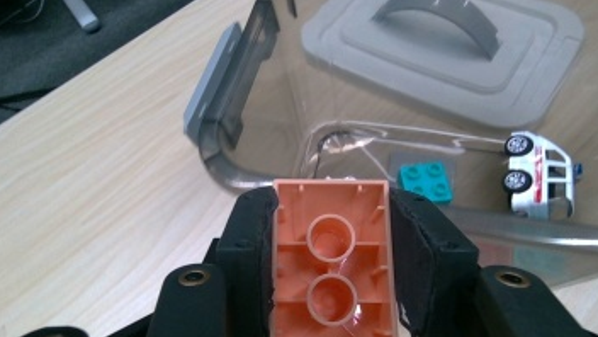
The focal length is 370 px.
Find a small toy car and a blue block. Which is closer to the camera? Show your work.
Small toy car: pixel (537, 182), depth ~ 23.6 cm
Blue block: pixel (422, 179), depth ~ 27.3 cm
Compare the depths: 23.6 < 27.3
Answer: small toy car
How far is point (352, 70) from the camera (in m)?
0.35
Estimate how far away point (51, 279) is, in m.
0.30
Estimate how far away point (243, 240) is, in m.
0.08
